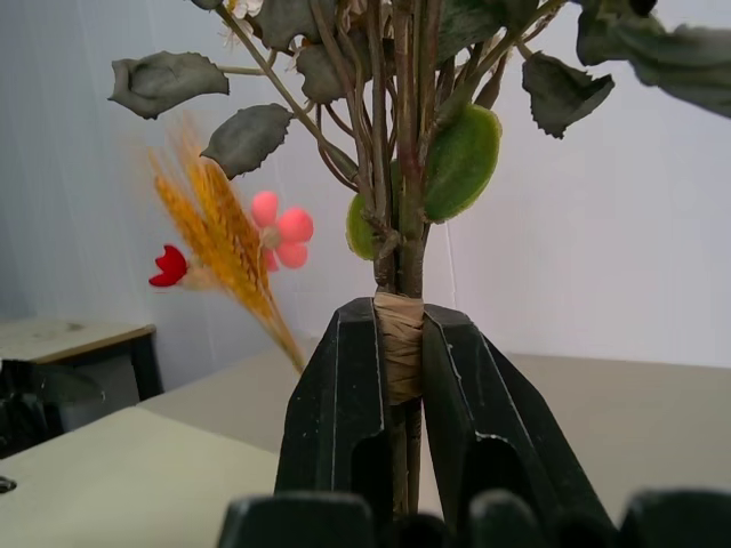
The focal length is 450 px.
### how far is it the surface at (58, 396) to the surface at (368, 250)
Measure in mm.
297 millimetres

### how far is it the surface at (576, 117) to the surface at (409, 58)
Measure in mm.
49 millimetres

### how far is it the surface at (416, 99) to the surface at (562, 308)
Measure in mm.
652 millimetres

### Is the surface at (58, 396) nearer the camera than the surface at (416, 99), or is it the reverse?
the surface at (416, 99)

